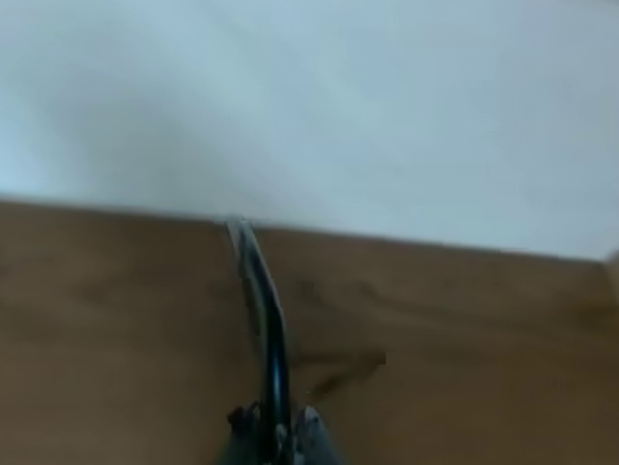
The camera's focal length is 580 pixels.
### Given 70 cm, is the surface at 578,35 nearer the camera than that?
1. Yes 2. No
1.

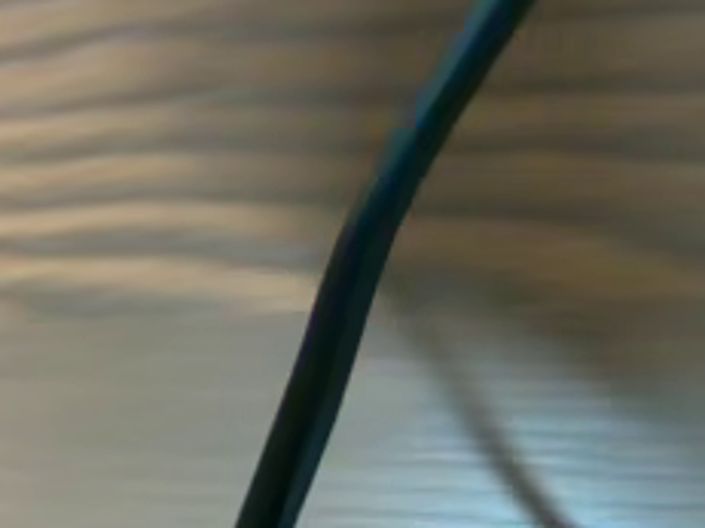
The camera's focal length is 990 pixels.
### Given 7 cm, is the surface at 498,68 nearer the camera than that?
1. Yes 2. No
2.

